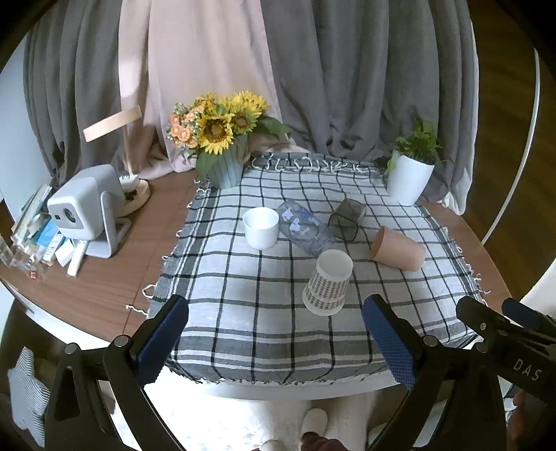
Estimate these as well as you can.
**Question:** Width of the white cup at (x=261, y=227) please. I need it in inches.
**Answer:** 2.4 inches

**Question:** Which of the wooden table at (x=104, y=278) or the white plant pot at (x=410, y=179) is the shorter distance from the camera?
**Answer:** the wooden table

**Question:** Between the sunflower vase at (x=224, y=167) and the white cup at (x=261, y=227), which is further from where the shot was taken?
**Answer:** the sunflower vase

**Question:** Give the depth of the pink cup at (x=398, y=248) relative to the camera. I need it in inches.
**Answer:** 14.1 inches

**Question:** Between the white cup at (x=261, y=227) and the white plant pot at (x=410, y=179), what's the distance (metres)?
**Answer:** 0.449 metres

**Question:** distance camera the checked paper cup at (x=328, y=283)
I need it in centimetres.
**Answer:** 28.0 centimetres

